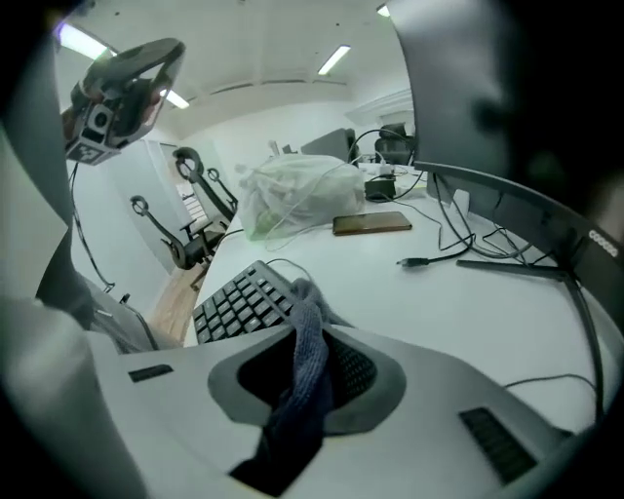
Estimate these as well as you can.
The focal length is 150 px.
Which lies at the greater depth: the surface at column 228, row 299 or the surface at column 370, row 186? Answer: surface at column 370, row 186
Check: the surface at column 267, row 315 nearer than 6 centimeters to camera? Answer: No.
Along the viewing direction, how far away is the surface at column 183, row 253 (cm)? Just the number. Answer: 105.4
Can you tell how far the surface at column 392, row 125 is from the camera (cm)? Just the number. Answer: 107.2
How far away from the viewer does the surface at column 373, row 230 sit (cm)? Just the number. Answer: 26.3
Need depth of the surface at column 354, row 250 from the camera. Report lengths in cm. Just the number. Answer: 23.4
